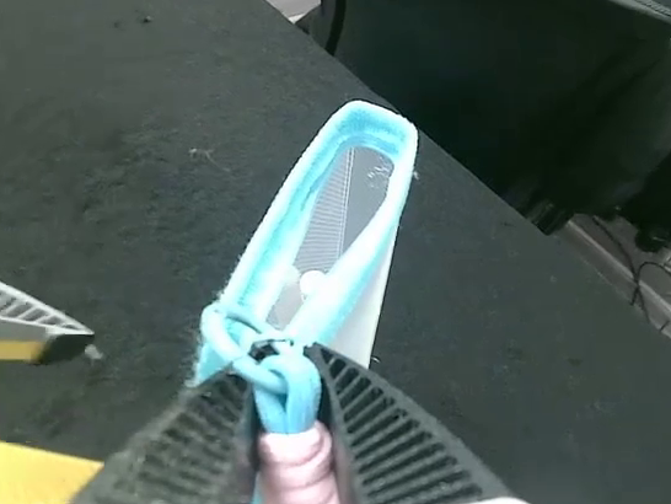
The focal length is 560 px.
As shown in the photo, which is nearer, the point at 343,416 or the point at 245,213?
the point at 343,416

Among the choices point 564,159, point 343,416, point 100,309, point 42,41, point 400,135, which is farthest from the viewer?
point 564,159

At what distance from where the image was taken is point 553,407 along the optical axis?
38.2cm

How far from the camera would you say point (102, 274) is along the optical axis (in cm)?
35.6

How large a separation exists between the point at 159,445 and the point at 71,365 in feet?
0.853

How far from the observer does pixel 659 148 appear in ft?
2.124

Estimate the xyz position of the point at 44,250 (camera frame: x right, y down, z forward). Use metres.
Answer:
(-0.185, -0.001, 0.356)

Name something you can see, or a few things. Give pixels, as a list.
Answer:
- blue cord (269, 366)
- pouch (331, 210)

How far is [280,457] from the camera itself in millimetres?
110

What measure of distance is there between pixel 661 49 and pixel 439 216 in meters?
0.290

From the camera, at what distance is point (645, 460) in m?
0.376

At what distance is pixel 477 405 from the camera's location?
36.8cm

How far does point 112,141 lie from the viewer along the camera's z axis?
1.371 ft

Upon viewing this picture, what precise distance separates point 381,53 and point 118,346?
0.499m

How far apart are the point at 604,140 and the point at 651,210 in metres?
0.792

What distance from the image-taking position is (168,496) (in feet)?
0.267

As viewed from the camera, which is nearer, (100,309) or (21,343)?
(21,343)

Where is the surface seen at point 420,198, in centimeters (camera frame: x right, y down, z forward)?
(7.1, -4.4, 46.1)
